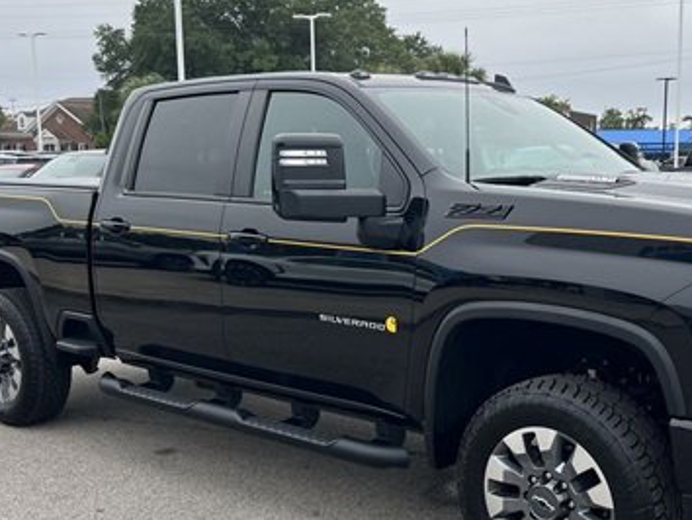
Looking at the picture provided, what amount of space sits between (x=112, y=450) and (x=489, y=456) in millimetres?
2749

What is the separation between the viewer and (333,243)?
3948mm

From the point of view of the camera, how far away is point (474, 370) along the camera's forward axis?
3.72 meters

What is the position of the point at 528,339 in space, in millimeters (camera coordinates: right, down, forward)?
(686, 297, 3636)

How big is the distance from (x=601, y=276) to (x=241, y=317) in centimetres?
182

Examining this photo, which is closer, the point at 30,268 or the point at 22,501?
the point at 22,501

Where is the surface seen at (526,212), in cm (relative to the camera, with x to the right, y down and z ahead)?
(63, -17, 339)

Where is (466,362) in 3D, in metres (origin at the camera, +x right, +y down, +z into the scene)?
(0.45, 0.39, 3.67)

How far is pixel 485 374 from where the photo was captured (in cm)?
377

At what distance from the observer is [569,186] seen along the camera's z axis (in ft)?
11.9

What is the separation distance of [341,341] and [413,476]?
1.26 metres

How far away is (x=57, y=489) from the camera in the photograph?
4864mm

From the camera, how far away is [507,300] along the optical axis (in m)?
3.37

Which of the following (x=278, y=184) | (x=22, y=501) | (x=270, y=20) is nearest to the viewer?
(x=278, y=184)

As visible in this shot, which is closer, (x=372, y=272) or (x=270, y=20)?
(x=372, y=272)

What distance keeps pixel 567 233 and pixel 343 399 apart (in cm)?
131

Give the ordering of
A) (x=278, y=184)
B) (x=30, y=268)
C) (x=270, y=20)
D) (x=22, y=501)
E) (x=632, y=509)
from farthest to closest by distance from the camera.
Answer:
1. (x=270, y=20)
2. (x=30, y=268)
3. (x=22, y=501)
4. (x=278, y=184)
5. (x=632, y=509)

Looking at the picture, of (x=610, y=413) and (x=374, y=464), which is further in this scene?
(x=374, y=464)

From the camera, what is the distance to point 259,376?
175 inches

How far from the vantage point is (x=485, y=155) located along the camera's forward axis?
13.2ft

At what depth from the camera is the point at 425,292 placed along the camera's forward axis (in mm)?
3623

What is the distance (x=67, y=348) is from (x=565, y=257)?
3.18 m

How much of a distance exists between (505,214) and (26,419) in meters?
3.61
